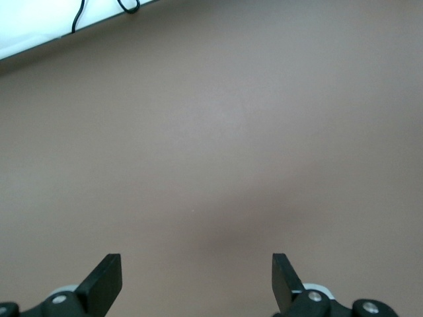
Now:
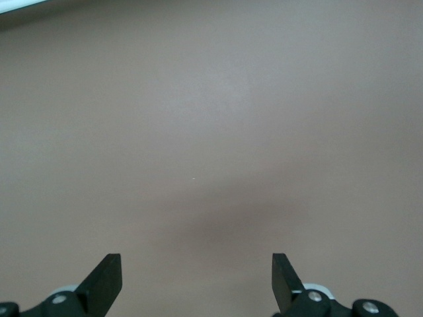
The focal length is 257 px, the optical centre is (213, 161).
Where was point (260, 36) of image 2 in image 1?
[252, 61]
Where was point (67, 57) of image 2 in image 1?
[61, 97]
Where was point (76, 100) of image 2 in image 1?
[70, 138]
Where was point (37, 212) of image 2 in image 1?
[35, 255]
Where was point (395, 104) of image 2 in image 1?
[401, 119]
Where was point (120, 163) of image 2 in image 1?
[117, 199]
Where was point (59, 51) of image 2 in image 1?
[53, 92]
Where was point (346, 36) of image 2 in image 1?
[341, 54]
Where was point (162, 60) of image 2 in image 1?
[153, 93]
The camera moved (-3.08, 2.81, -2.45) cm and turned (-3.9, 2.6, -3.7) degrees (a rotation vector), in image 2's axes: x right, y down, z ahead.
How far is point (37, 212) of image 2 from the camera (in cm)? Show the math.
In image 1: (35, 255)
Lens distortion: small
Without the rotation = (35, 255) rotated by (3.9, -2.6, 3.7) degrees = (16, 226)
Shift in x = 16 - 37 = -21 px
Pixels from centre = 16 - 213 = -197 px
Depth = (focal length * move right - pixels from centre * move ahead) / shift = (257 * (-3.08) - (-197) * (-2.45)) / (-21) = (-791.56 - 482.65) / (-21) = -1274.21 / (-21) = 60.7 cm
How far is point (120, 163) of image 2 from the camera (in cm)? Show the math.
In image 1: (117, 199)
Lens distortion: small
Without the rotation = (117, 199) rotated by (3.9, -2.6, 3.7) degrees = (102, 175)
Shift in x = 102 - 120 = -18 px
Pixels from centre = 102 - 213 = -111 px
Depth = (focal length * move right - pixels from centre * move ahead) / shift = (257 * (-3.08) - (-111) * (-2.45)) / (-18) = (-791.56 - 271.95) / (-18) = -1063.51 / (-18) = 59.1 cm
